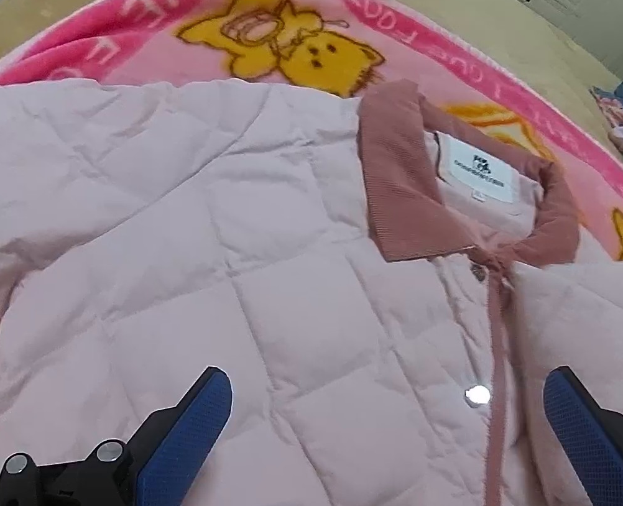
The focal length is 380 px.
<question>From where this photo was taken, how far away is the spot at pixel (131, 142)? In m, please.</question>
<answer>Roughly 0.217 m.</answer>
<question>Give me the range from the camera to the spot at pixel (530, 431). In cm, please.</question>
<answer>It's roughly 19.9 cm from the lens.</answer>
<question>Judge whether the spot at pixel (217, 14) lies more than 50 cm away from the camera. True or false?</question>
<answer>False.</answer>
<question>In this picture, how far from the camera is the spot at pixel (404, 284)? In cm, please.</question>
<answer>Somewhere near 23.5 cm.</answer>
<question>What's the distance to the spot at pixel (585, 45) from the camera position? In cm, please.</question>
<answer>The spot at pixel (585, 45) sits about 175.8 cm away.</answer>
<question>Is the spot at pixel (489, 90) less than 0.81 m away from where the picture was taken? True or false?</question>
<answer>True.</answer>
